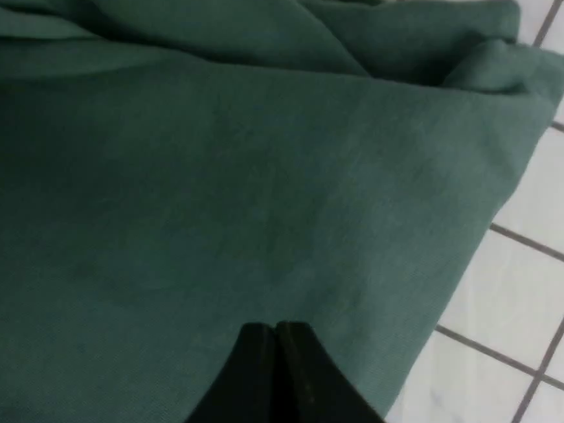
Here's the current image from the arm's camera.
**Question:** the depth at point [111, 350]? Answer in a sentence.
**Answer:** Measured from the camera, point [111, 350] is 21.0 cm away.

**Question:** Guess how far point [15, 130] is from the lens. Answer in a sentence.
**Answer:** The camera depth at point [15, 130] is 21.9 cm.

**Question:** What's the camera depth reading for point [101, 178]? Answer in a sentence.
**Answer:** The camera depth at point [101, 178] is 21.6 cm.

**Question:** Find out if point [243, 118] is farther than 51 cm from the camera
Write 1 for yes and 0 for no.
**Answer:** 0

